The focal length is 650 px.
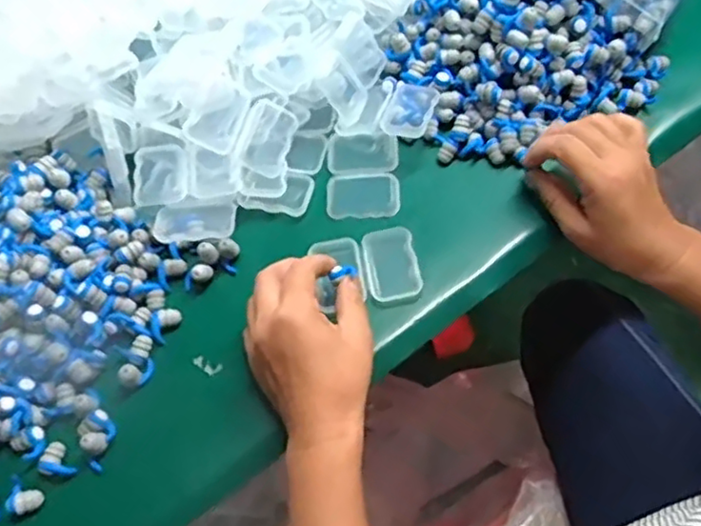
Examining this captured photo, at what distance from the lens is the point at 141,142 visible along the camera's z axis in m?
0.51

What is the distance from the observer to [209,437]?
436mm

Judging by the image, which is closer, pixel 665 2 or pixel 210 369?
pixel 210 369

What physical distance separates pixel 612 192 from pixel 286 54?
27.5 cm

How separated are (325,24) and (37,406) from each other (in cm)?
35.0

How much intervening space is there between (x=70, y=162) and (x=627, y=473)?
0.53 metres

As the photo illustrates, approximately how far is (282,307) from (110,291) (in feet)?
0.48

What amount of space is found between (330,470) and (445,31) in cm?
34.7

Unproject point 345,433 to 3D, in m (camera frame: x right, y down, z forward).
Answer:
(-0.003, 0.097, 0.370)

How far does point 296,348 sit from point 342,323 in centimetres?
3.6

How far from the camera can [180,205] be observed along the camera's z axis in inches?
18.86

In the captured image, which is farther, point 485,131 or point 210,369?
point 485,131

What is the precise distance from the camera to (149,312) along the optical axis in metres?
0.47

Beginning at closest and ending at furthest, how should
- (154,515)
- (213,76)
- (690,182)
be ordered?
(154,515) → (213,76) → (690,182)

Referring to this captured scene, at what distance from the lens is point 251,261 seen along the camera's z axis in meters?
0.49

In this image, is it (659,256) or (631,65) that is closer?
(659,256)

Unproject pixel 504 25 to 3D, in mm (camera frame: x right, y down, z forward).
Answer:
(117, -180, 487)

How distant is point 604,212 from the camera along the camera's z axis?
0.43 m

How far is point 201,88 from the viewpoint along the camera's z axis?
19.09 inches

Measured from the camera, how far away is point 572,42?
1.624 ft

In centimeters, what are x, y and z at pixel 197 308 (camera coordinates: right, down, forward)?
(-11.0, 3.3, 47.7)

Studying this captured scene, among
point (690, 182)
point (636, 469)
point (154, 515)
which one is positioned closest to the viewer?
point (154, 515)

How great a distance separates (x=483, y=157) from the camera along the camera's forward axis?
50.6cm
